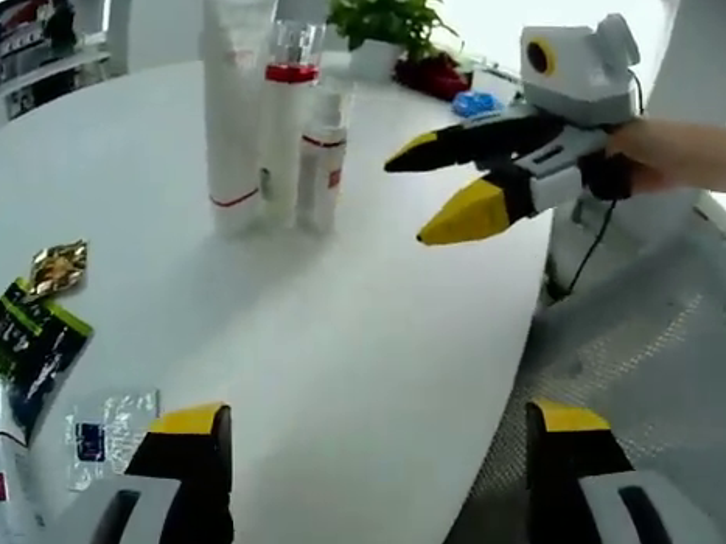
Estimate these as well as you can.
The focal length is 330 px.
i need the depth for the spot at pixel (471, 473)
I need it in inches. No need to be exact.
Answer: The spot at pixel (471, 473) sits about 6 in away.
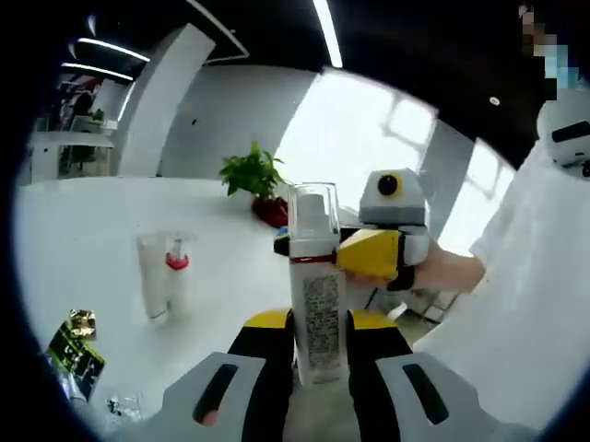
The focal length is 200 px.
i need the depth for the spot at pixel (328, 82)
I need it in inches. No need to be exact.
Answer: The spot at pixel (328, 82) sits about 82 in away.
